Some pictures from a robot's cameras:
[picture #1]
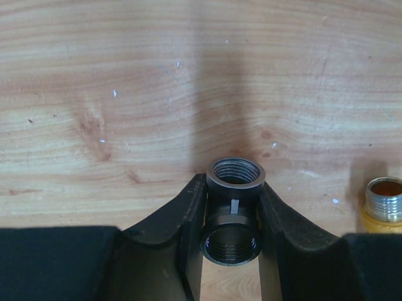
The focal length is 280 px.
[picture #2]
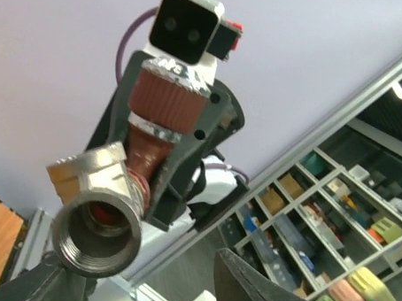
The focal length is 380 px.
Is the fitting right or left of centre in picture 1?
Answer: Right
